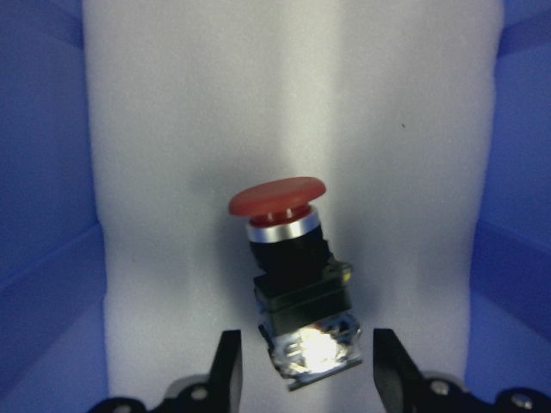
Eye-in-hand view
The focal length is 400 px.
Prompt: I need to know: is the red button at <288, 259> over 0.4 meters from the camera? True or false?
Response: false

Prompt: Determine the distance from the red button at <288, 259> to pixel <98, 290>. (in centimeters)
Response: I'd say 8.5 centimeters.

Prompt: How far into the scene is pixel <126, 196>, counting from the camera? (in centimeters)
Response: Roughly 17.4 centimeters from the viewpoint.

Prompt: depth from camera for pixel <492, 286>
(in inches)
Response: Roughly 6.9 inches from the viewpoint.

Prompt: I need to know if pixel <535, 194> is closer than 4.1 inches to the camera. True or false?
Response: false

